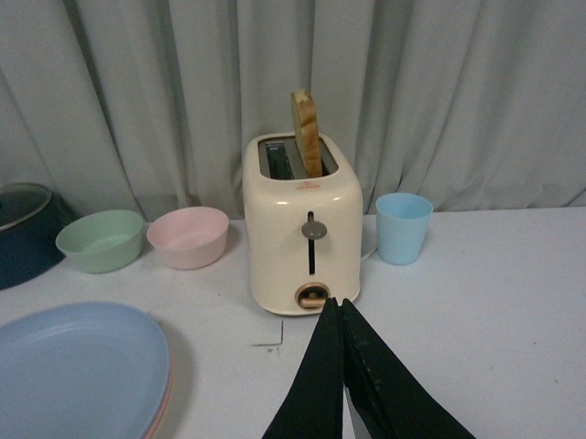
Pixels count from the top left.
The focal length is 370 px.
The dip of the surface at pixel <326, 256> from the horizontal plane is 88 degrees.
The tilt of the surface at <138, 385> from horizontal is 22 degrees.
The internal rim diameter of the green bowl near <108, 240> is 11 cm.
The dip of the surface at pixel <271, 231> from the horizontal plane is 83 degrees.
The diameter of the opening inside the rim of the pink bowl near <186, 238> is 11 cm.
